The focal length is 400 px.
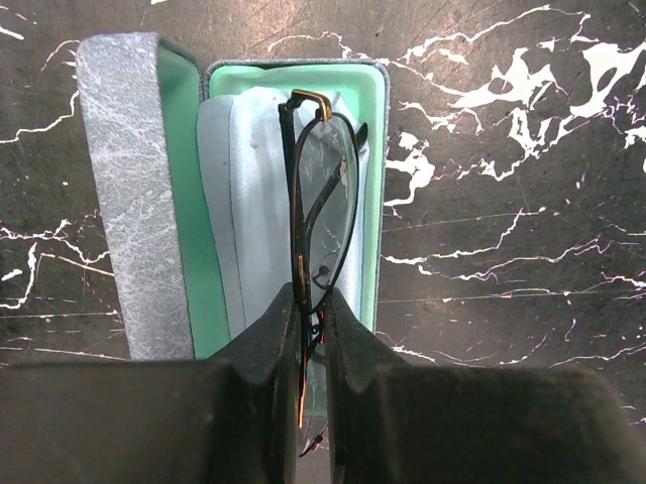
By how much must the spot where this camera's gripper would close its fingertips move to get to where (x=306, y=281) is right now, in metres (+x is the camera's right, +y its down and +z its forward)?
(-0.001, -0.006, -0.014)

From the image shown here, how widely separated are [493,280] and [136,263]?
0.160 metres

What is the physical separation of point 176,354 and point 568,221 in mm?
175

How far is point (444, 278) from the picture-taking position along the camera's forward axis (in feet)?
0.617

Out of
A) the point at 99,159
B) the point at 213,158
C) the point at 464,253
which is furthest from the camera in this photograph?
the point at 464,253

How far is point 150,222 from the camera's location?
0.088 meters

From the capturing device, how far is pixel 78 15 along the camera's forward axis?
146 mm

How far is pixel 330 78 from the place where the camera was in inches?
5.98

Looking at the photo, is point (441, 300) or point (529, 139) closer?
point (529, 139)

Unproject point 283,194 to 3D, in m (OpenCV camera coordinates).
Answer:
(-0.012, -0.019, 0.146)

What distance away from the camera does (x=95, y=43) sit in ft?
0.249

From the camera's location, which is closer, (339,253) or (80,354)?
(339,253)

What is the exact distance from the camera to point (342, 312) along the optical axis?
0.114 meters

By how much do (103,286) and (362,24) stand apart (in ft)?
0.528

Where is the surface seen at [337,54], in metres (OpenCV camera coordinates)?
(0.009, -0.073, 0.152)

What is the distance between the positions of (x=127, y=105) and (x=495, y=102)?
0.140 m

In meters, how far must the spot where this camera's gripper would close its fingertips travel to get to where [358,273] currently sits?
0.028

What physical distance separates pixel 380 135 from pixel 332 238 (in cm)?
4.5

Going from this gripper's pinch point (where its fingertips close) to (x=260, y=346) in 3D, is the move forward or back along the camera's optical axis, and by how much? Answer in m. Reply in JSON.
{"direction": "back", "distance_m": 0.061}

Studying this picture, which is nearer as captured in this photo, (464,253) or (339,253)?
(339,253)

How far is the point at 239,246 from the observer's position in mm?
150

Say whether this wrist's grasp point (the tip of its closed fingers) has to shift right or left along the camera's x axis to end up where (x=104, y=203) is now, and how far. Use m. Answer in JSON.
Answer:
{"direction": "left", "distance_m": 0.044}

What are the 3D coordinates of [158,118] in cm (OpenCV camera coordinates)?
(-3.2, -2.6, 8.1)

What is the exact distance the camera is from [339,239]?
0.514ft

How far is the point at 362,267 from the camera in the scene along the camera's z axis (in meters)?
0.172

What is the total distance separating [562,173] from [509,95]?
0.143ft

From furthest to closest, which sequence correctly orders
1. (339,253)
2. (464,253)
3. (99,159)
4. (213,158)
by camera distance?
1. (464,253)
2. (339,253)
3. (213,158)
4. (99,159)
